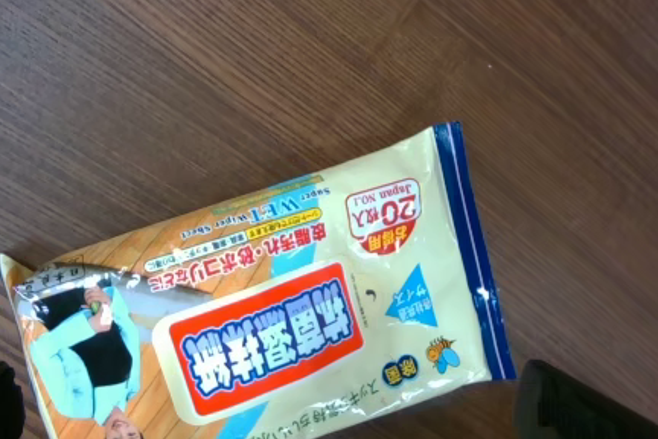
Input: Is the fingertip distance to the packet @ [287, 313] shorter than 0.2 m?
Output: Yes.
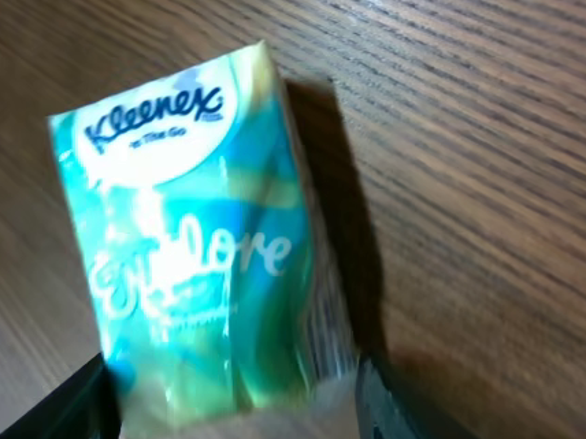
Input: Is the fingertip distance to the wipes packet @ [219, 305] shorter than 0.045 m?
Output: Yes.
